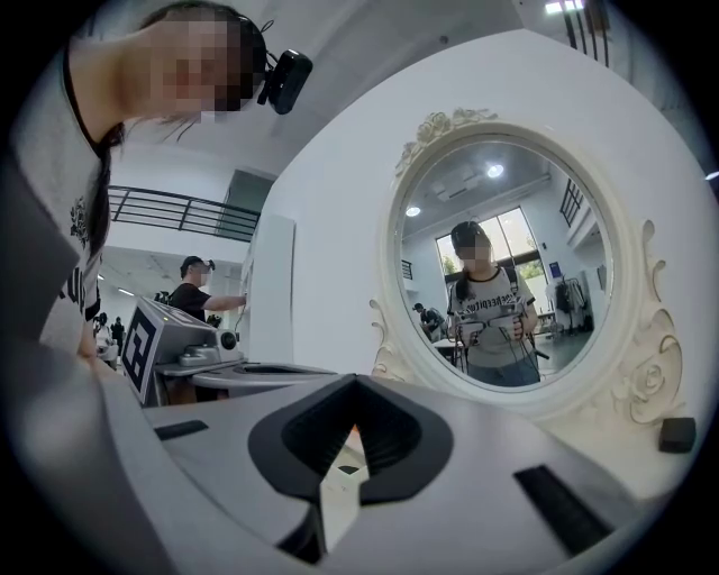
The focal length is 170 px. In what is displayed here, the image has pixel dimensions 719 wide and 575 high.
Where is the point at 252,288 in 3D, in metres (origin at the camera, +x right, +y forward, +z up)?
(-0.617, 0.869, -0.015)

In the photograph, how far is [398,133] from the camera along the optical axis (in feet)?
1.56

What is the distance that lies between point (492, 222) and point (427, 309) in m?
0.24

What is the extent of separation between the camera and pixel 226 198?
2899mm

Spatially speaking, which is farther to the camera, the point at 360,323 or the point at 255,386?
the point at 360,323

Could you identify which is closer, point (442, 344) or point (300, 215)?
point (442, 344)

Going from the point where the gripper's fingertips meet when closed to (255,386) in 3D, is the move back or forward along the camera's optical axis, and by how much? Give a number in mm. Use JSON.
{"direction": "back", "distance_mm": 23}

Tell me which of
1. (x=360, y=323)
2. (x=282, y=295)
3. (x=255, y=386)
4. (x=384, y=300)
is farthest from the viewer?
(x=282, y=295)

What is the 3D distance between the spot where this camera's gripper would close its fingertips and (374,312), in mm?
337

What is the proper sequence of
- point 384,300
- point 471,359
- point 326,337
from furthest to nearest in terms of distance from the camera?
point 326,337, point 384,300, point 471,359

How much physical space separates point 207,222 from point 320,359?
3856mm

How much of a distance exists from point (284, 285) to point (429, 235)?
884 millimetres

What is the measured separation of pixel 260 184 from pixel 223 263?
2.21m

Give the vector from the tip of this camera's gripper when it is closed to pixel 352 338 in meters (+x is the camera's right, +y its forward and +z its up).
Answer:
(-0.021, 0.434, -0.122)

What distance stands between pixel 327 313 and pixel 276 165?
15.021 feet

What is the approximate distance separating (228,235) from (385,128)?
3672 millimetres

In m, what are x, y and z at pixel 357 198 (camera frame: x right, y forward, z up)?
(-0.011, 0.616, 0.340)

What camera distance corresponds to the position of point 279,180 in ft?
7.23

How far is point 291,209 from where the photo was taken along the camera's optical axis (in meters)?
1.31

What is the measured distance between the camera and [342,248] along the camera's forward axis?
65.1 centimetres

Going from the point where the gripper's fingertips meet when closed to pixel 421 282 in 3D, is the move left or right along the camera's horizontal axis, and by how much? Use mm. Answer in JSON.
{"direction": "right", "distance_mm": 154}

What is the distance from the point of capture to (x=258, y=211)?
10.940 feet

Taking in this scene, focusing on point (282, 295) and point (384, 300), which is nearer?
point (384, 300)

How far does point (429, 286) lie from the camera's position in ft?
1.24

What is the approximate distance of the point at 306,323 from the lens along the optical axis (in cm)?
81.3

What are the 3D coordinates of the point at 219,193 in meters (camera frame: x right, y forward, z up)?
(-3.097, 2.807, 2.017)

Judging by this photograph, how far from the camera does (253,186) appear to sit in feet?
10.97
